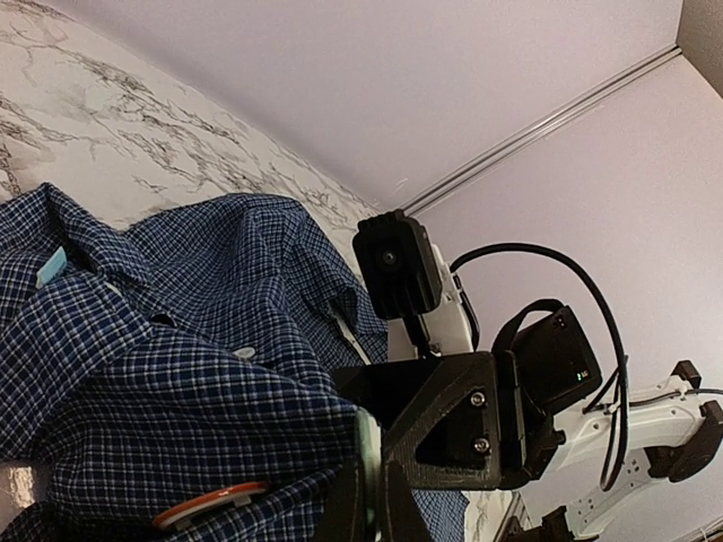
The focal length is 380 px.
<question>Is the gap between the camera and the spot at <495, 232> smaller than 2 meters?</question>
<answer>Yes</answer>
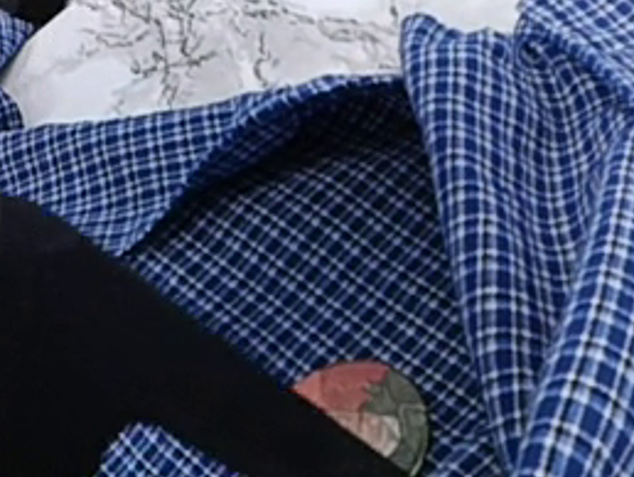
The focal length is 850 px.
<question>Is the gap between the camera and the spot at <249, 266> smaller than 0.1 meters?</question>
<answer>No</answer>
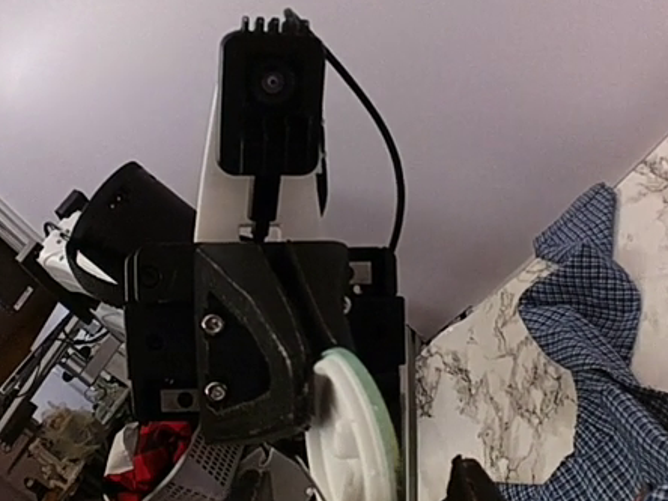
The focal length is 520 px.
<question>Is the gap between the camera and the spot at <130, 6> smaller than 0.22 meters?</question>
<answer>No</answer>
